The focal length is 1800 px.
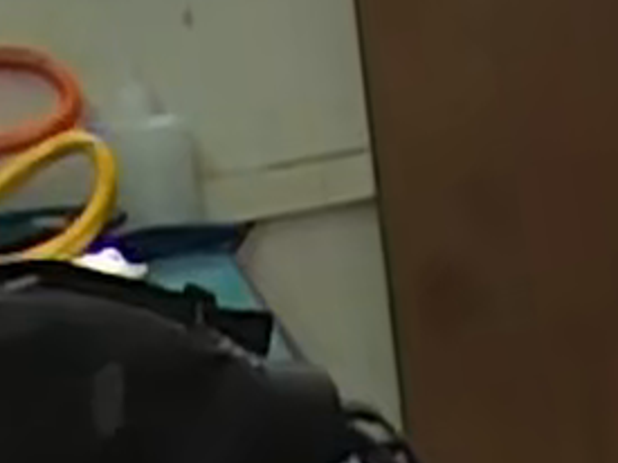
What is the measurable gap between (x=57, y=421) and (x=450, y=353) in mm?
318

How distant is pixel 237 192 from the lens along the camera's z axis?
2.665 ft

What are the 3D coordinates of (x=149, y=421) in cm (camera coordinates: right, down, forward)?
(-5.4, 6.4, 60.6)

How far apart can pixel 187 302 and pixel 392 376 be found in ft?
0.64

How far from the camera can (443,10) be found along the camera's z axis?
838 millimetres

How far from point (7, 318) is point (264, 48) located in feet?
0.87

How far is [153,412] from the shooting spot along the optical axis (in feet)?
1.99

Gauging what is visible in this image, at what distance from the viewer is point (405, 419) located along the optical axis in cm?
88.1

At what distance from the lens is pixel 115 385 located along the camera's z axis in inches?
23.68

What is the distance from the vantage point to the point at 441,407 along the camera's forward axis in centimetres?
88.5

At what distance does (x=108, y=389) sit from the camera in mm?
600

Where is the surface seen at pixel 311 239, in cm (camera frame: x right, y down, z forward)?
(0.1, 0.4, 83.2)

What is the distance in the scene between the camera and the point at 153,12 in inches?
30.28

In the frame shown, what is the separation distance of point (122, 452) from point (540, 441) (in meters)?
0.34

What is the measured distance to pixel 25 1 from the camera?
75.2 cm

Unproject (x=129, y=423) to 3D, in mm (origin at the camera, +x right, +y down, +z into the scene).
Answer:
(-61, 65, 604)

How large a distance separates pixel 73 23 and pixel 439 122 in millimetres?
238
